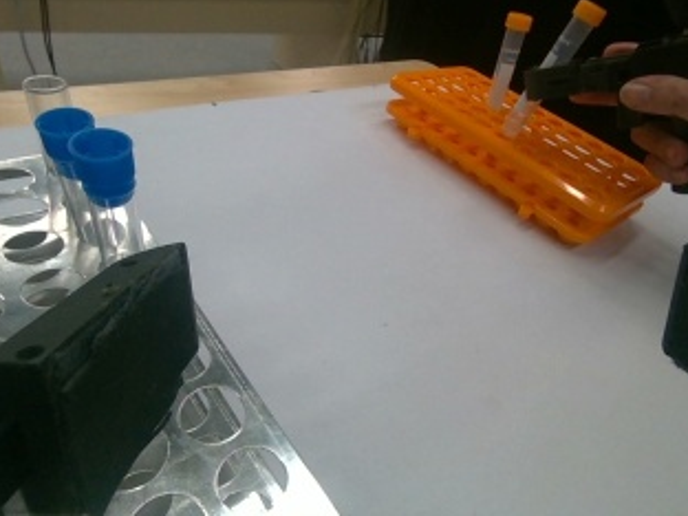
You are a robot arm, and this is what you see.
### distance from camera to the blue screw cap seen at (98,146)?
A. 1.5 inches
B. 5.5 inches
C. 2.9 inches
B

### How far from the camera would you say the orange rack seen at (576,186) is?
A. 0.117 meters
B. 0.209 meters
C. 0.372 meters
C

